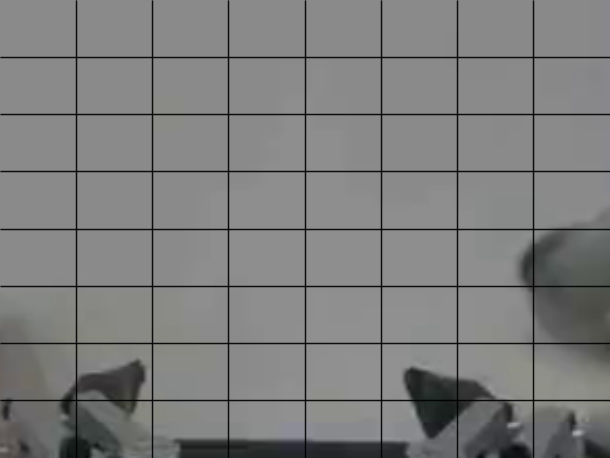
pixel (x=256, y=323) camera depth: 69.0 cm
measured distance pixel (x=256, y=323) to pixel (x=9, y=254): 27.2 cm
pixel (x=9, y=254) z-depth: 68.2 cm
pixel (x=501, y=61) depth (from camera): 65.3 cm
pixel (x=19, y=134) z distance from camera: 66.6 cm
